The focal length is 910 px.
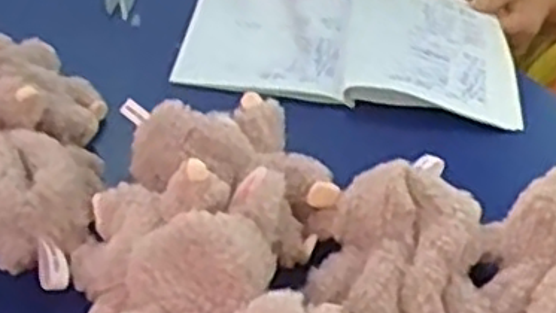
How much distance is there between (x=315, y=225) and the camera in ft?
1.818

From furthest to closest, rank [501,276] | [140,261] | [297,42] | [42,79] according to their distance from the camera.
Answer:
[297,42] → [42,79] → [501,276] → [140,261]

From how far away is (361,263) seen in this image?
516mm

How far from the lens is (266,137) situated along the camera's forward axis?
1.892 feet

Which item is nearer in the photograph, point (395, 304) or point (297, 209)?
point (395, 304)

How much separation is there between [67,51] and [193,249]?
810 millimetres

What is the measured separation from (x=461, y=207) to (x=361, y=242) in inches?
2.42

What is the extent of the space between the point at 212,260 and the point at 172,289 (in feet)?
0.087

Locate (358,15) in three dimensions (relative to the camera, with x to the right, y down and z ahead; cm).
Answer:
(6.9, -12.1, 78.0)

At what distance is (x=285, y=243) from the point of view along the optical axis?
54.5 centimetres

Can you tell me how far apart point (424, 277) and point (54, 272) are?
0.202 m

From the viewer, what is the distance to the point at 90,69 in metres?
1.250

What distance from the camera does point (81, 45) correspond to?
1.223 metres

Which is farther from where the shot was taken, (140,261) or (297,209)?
(297,209)

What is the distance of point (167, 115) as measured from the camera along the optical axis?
0.546 m

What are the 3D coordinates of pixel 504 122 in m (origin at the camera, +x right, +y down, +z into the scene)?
(0.171, -0.025, 0.683)

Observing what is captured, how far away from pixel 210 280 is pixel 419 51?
344 mm

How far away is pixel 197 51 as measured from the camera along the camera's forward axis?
723mm

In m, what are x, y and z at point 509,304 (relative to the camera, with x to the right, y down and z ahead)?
(0.132, 0.085, 0.514)

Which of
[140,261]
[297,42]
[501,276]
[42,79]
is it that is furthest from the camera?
[297,42]

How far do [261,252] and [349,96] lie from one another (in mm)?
222

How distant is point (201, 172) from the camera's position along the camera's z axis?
498mm

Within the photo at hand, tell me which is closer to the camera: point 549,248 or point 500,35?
point 549,248
